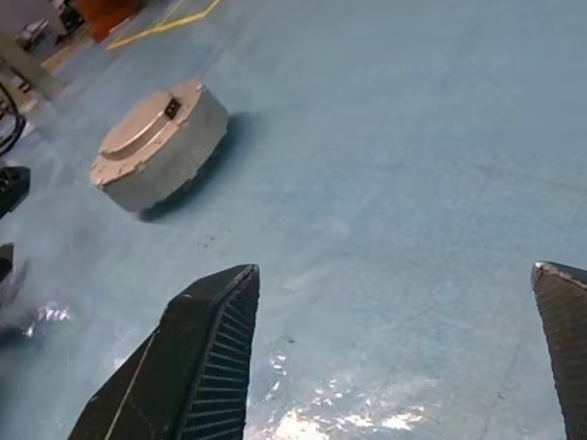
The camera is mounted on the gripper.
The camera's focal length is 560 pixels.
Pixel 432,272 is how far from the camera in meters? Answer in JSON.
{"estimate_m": 0.206}
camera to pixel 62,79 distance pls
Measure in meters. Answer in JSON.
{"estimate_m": 0.837}
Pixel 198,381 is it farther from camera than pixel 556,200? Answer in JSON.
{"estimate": false}
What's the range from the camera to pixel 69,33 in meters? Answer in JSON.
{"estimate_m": 1.071}
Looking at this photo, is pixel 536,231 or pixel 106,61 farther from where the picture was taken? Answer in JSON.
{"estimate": "pixel 106,61"}
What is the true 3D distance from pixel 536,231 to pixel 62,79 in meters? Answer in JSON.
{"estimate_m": 0.802}
